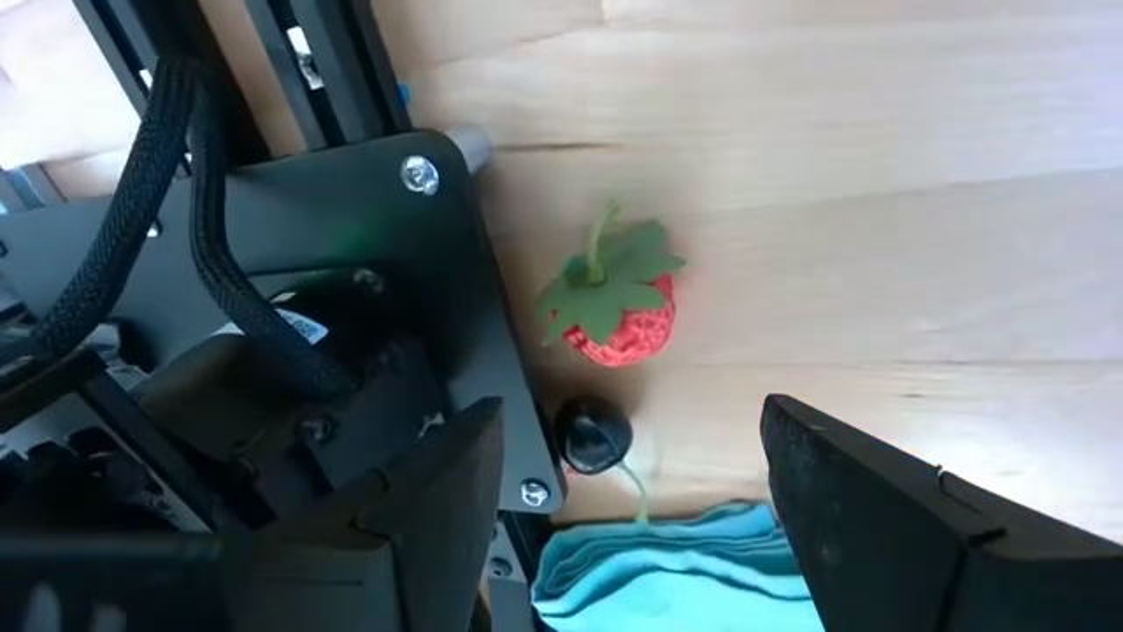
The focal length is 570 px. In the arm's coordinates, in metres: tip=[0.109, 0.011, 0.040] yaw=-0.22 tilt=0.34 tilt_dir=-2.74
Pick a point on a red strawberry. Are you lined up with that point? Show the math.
Red strawberry: pixel (618, 311)
Where the gripper would land: (656, 301)
Error right in the picture ≈ -0.009 m
Error up in the picture ≈ -0.002 m
Picture right, in the arm's axes = (cos(yaw), sin(yaw)) = (cos(-0.22), sin(-0.22)) = (0.976, -0.218)
Picture up, in the arm's axes = (-sin(yaw), cos(yaw)) = (0.218, 0.976)
Move = error right × picture right + error up × picture up = -0.009 × (0.976, -0.218) + (-0.002) × (0.218, 0.976) = (-0.009, 0.000) m
Target = tip + move = (0.109, 0.011) + (-0.009, 0.000) = (0.100, 0.011) m
Distance to move = √((-0.009)² + 0.000²) = 0.009 m
Lined up (within 0.02 m)? 0.009 < 0.02, so yes
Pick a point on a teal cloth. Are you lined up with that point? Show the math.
Teal cloth: pixel (683, 566)
Where the gripper would land: (656, 301)
Error right in the picture ≈ 0.018 m
Error up in the picture ≈ -0.105 m
Picture right, in the arm's axes = (cos(yaw), sin(yaw)) = (cos(-0.22), sin(-0.22)) = (0.976, -0.218)
Picture up, in the arm's axes = (-sin(yaw), cos(yaw)) = (0.218, 0.976)
Move = error right × picture right + error up × picture up = 0.018 × (0.976, -0.218) + (-0.105) × (0.218, 0.976) = (-0.005, -0.106) m
Target = tip + move = (0.109, 0.011) + (-0.005, -0.106) = (0.104, -0.095) m
Distance to move = √((-0.005)² + (-0.106)²) = 0.106 m
Lined up (within 0.02 m)? 0.106 ≥ 0.02, so no
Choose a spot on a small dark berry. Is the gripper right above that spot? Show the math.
Small dark berry: pixel (590, 438)
Where the gripper would land: (656, 301)
Error right in the picture ≈ -0.017 m
Error up in the picture ≈ -0.052 m
Picture right, in the arm's axes = (cos(yaw), sin(yaw)) = (cos(-0.22), sin(-0.22)) = (0.976, -0.218)
Picture up, in the arm's axes = (-sin(yaw), cos(yaw)) = (0.218, 0.976)
Move = error right × picture right + error up × picture up = -0.017 × (0.976, -0.218) + (-0.052) × (0.218, 0.976) = (-0.028, -0.047) m
Target = tip + move = (0.109, 0.011) + (-0.028, -0.047) = (0.081, -0.036) m
Distance to move = √((-0.028)² + (-0.047)²) = 0.055 m
Lined up (within 0.02 m)? 0.055 ≥ 0.02, so no
